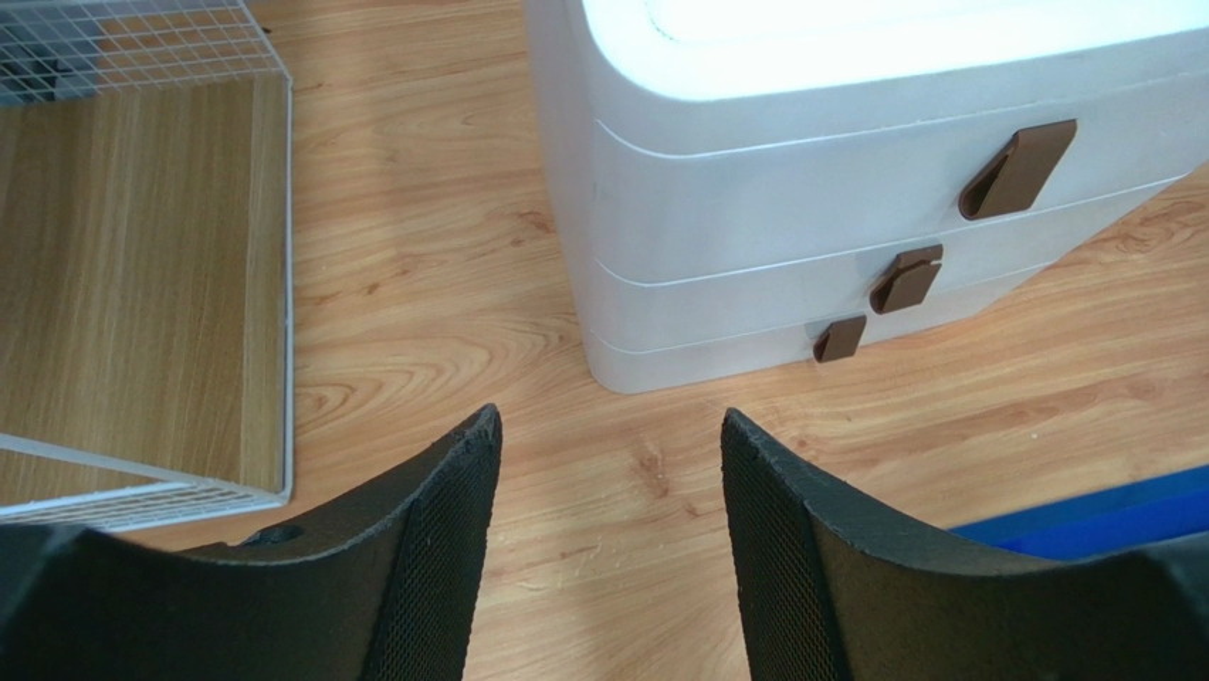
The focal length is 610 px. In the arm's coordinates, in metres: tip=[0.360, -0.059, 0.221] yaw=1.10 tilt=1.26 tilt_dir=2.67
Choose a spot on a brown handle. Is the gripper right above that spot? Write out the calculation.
Brown handle: at (1001, 192)
Going straight down, the gripper lands at: (605, 519)
Error right in the image ≈ 0.127 m
Error up in the image ≈ 0.084 m
Image right, in the arm's axes = (cos(yaw), sin(yaw)) = (cos(1.10), sin(1.10)) = (0.454, 0.891)
Image up, in the arm's axes = (-sin(yaw), cos(yaw)) = (-0.891, 0.454)
Move = error right × image right + error up × image up = 0.127 × (0.454, 0.891) + 0.084 × (-0.891, 0.454) = (-0.017, 0.151) m
Goal = tip + move = (0.360, -0.059) + (-0.017, 0.151) = (0.343, 0.092) m
Length of the move = √((-0.017)² + 0.151²) = 0.152 m
Lined up (within 0.02 m)? 0.152 ≥ 0.02, so no
